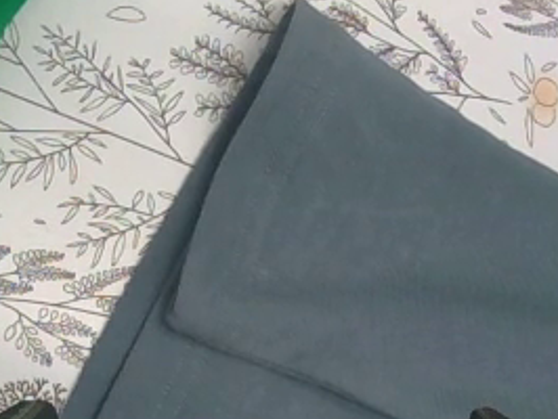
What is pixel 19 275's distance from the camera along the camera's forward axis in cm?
24.4

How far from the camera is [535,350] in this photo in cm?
29.1

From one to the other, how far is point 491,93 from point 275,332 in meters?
0.12

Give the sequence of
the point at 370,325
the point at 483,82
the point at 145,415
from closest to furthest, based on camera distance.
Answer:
the point at 145,415 → the point at 370,325 → the point at 483,82

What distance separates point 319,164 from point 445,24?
0.07 metres

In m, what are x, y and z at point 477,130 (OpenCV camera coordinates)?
(0.066, -0.025, 0.282)

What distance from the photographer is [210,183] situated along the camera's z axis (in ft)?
0.86

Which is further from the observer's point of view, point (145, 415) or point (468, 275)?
point (468, 275)

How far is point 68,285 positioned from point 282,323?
0.07m

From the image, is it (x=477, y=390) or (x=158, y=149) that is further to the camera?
(x=477, y=390)

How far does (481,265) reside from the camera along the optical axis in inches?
11.04

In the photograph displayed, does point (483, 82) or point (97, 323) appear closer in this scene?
point (97, 323)

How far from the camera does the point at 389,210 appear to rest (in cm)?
27.3

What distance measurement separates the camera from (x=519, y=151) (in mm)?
289

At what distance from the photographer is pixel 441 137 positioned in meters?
0.28

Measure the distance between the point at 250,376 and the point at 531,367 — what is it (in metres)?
0.10

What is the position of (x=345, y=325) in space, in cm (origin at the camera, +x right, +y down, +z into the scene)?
(2.1, 3.8, 26.5)

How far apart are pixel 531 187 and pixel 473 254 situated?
1.23 inches

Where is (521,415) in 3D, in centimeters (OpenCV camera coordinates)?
(8.6, 7.3, 28.7)

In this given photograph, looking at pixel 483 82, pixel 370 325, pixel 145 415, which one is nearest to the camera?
pixel 145 415

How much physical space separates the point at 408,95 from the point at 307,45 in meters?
0.04

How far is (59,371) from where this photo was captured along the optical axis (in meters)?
0.24

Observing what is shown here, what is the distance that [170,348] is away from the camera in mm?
252
